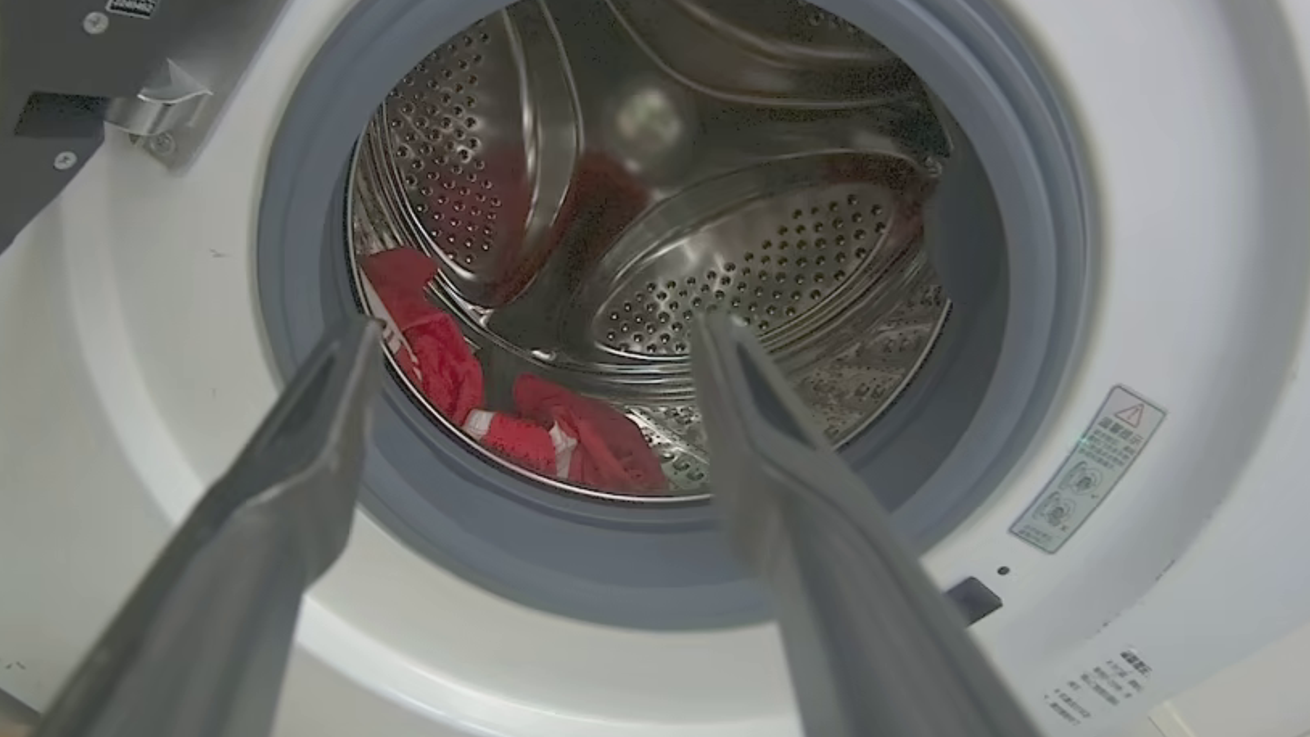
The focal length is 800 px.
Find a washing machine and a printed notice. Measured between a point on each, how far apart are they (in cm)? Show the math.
Washing machine: pixel (1009, 58), depth ≈ 27.7 cm
Printed notice: pixel (1130, 415), depth ≈ 33.0 cm
Offset across the image ≈ 15.8 cm
Depth offset = 33.0 - 27.7 = 5.3 cm
Total distance = √(offset across the image² + depth offset²) = √(15.8² + 5.3²) = 16.7 cm
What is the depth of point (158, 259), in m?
0.36
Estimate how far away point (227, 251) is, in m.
0.36
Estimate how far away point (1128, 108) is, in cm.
28.0
